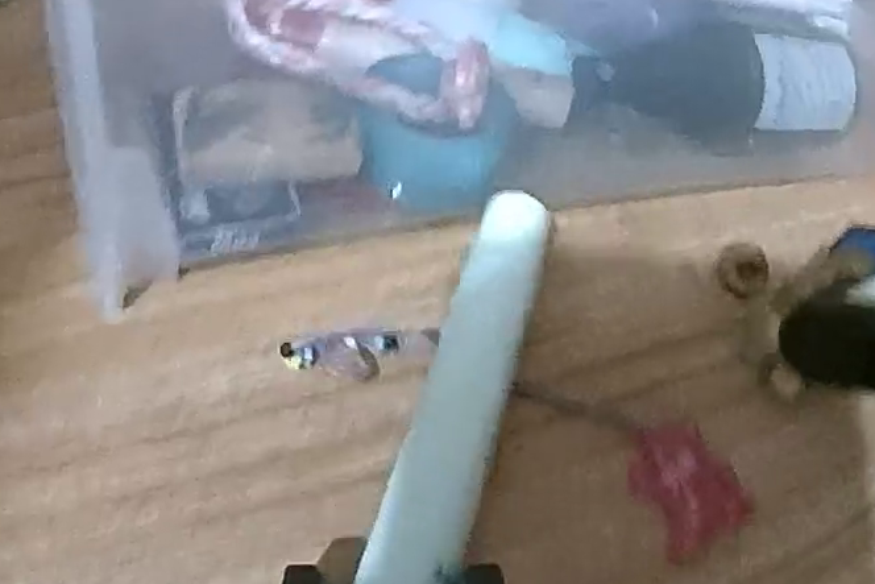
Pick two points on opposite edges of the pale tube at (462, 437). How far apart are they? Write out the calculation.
Actual size ≈ 1.5 cm
Edge pixels: (413, 421), (493, 447)
Apparent size = √((493 - 413)² + (447 - 421)²) = 84 px
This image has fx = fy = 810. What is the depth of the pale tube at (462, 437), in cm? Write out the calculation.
Depth = focal length · actual size / apparent size = 810 · 1.5 / 84 = 14.5 cm
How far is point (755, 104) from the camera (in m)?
0.190
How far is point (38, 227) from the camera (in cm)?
17.4
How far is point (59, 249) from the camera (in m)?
0.171
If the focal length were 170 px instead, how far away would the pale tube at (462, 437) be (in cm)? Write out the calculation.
Depth = focal length · actual size / apparent size = 170 · 1.5 / 84 = 3.0 cm
